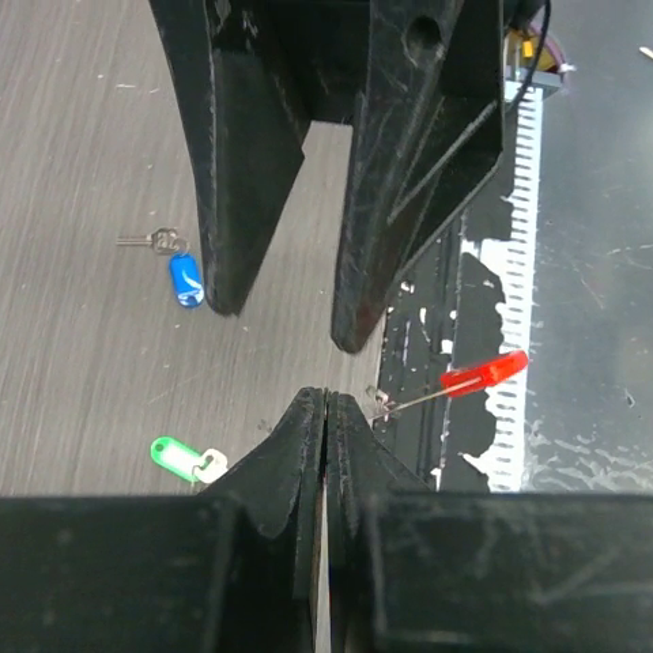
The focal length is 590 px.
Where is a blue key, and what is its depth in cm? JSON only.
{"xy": [181, 264], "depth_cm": 49.8}
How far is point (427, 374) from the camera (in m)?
0.500
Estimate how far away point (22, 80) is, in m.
0.529
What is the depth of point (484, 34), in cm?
14.2
